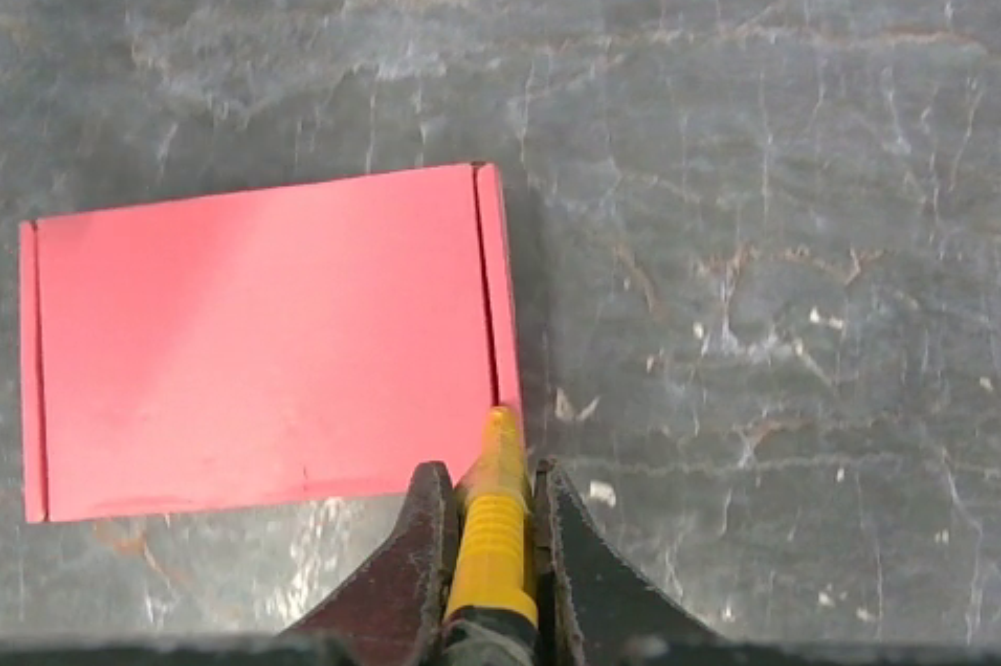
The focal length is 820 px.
| the express box at (254, 336) length | 127 mm. |
| gripper opening for the express box at (254, 336) | 80 mm. |
| the yellow utility knife at (495, 526) depth estimate | 110 mm. |
| measured distance the yellow utility knife at (495, 526) to the express box at (254, 336) | 119 mm. |
